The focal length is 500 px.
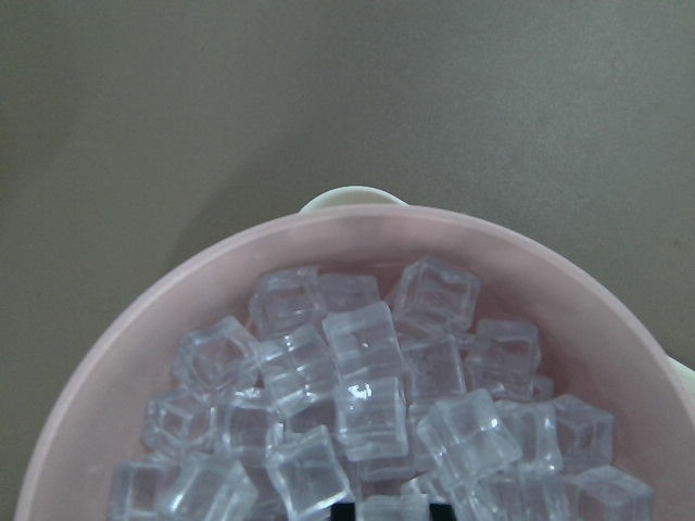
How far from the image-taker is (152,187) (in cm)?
24.6

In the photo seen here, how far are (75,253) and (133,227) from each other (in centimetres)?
2.9

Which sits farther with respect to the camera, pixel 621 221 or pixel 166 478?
pixel 621 221

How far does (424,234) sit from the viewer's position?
15.9cm

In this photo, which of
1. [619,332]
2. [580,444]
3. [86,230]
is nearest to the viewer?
[619,332]

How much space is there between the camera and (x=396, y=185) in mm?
254

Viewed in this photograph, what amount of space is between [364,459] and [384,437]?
0.01 m

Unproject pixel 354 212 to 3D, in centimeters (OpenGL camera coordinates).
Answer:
(0.2, 1.4, -14.6)

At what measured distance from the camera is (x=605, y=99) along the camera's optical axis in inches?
10.40

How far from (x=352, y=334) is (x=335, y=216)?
5.1 centimetres

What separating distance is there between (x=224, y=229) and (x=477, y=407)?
0.474 ft

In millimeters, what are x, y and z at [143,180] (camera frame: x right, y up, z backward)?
(-100, 38, -246)

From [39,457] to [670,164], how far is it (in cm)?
30.1

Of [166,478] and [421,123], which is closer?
[166,478]

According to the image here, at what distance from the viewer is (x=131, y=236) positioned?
0.797 feet

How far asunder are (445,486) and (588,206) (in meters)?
0.16

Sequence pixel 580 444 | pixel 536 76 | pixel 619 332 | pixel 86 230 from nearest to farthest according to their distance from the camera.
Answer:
pixel 619 332 < pixel 580 444 < pixel 86 230 < pixel 536 76

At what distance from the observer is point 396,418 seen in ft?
0.56

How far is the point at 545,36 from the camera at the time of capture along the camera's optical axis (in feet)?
0.87

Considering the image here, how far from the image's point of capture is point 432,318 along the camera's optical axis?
18.1 centimetres

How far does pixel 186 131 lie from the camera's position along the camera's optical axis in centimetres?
25.0

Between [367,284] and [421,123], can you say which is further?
[421,123]

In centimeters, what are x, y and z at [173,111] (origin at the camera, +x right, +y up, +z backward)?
(-8.8, 7.4, -25.1)
